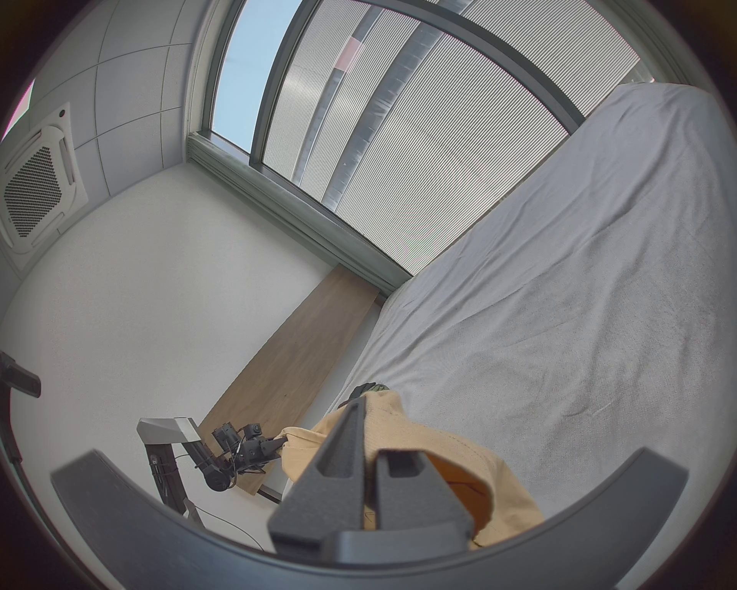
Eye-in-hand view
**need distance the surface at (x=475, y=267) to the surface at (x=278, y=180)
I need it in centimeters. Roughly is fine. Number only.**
154

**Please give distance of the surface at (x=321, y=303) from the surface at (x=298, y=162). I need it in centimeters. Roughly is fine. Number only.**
105

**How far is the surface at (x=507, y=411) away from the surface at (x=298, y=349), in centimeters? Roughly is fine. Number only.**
103

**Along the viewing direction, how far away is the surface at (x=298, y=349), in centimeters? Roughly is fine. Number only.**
107

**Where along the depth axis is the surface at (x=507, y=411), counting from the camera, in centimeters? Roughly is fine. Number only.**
25

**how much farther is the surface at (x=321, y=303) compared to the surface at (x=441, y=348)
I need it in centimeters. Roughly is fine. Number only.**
76

